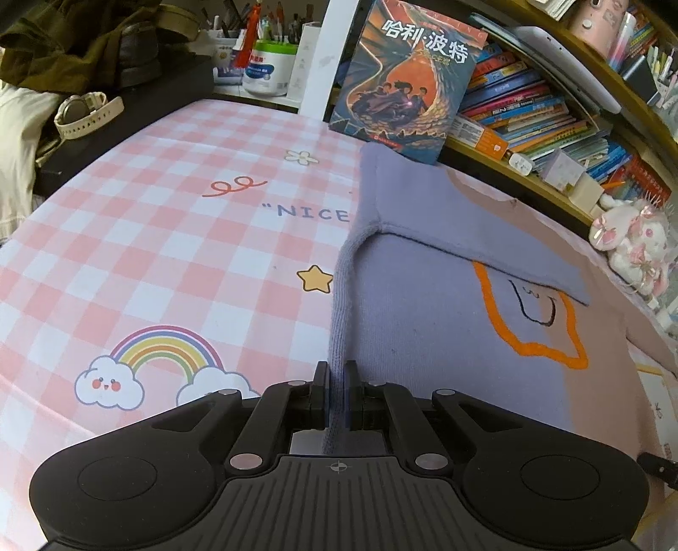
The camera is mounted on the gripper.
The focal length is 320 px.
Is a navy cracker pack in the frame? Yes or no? no
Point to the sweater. (x=424, y=318)
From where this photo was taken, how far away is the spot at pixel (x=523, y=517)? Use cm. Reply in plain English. From where the picture was taken, the spot at pixel (x=523, y=517) is about 3.8 cm away.
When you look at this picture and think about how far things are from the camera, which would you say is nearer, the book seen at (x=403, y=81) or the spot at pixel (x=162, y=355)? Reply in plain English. Weighing the book seen at (x=403, y=81) against the spot at pixel (x=162, y=355) for camera distance, the nearer is the spot at pixel (x=162, y=355).
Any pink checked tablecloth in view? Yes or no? yes
